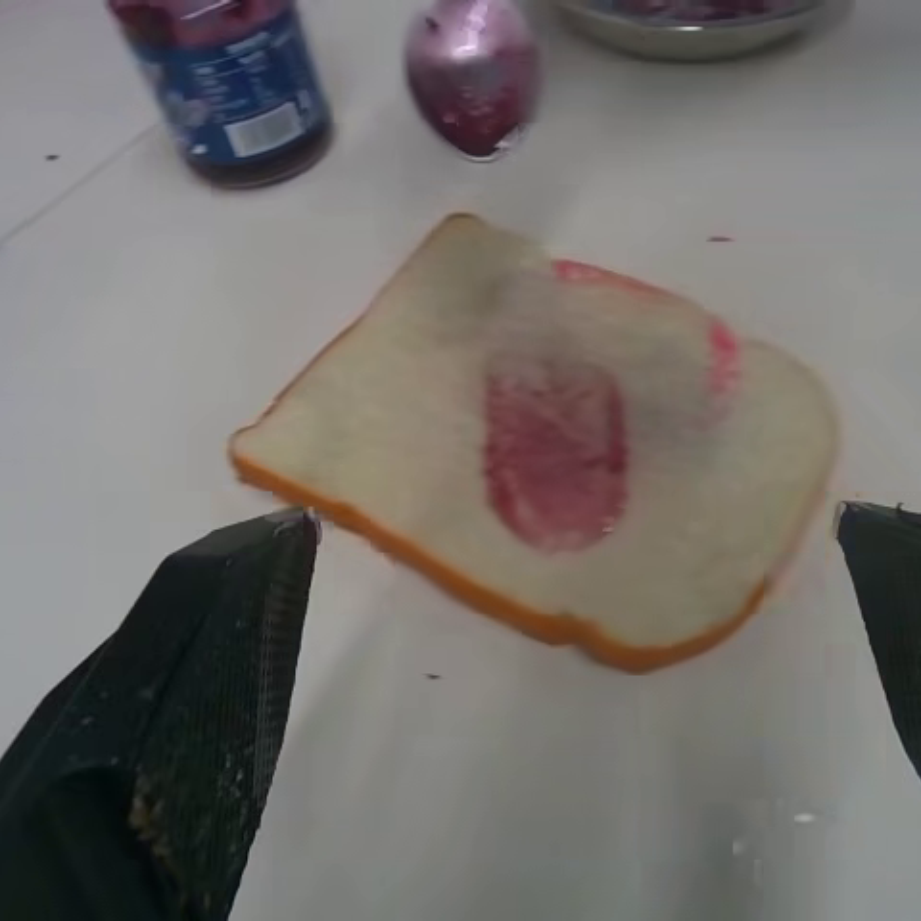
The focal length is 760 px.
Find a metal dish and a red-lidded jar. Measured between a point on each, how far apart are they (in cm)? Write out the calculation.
Metal dish: pixel (657, 39), depth ≈ 28.1 cm
Red-lidded jar: pixel (225, 66), depth ≈ 23.6 cm
Gap across the image ≈ 14.7 cm
Depth gap = 28.1 - 23.6 = 4.5 cm
Total distance = √(gap across the image² + depth gap²) = √(14.7² + 4.5²) = 15.4 cm
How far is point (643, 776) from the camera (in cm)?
15.5
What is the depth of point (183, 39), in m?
0.23
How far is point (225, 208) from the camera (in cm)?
27.0
